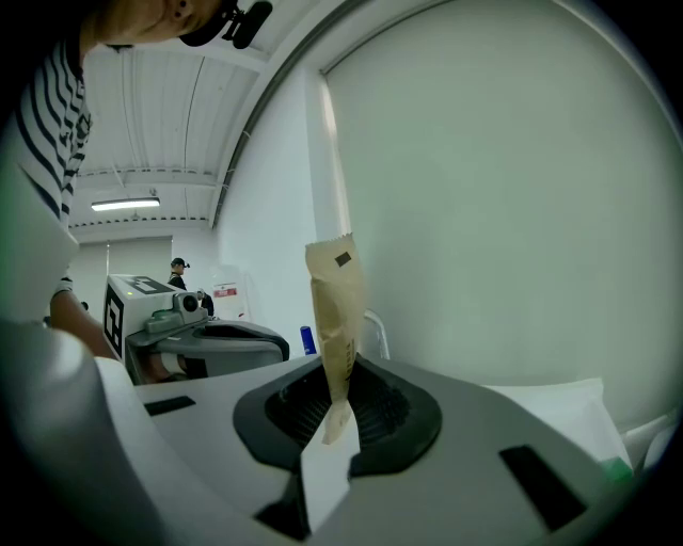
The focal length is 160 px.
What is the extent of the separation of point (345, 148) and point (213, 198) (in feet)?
9.020

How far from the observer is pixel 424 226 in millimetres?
454

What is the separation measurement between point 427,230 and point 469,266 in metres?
0.159

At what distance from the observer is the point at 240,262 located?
140.3cm

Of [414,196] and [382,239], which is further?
[382,239]

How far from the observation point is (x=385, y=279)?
0.558 metres

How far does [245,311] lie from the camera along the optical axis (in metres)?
1.260

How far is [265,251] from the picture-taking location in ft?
2.999

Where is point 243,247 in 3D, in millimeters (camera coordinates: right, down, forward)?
(-869, -220, 1290)

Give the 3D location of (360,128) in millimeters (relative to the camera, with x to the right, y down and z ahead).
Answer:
(81, -643, 572)

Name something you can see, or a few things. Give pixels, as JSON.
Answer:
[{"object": "tan paper sachet", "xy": [334, 310]}]

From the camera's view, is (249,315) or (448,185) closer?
(448,185)

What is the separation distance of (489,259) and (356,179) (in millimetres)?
555

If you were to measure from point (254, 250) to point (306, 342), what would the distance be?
2.820ft

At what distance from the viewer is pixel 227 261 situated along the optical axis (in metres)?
2.006

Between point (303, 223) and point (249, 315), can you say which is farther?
point (249, 315)

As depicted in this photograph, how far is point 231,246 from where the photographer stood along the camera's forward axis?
1.780 metres

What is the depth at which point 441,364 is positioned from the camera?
427 millimetres
